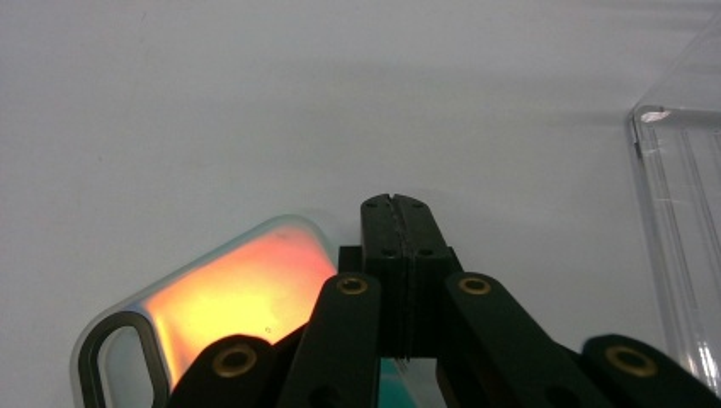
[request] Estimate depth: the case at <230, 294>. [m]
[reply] 0.110 m
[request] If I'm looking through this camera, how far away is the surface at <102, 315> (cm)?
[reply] 10.9 cm
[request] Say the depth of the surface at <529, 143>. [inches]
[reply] 5.1 in
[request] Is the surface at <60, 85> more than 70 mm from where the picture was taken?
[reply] yes
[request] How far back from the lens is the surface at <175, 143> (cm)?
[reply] 13.7 cm
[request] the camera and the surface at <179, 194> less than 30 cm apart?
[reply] yes
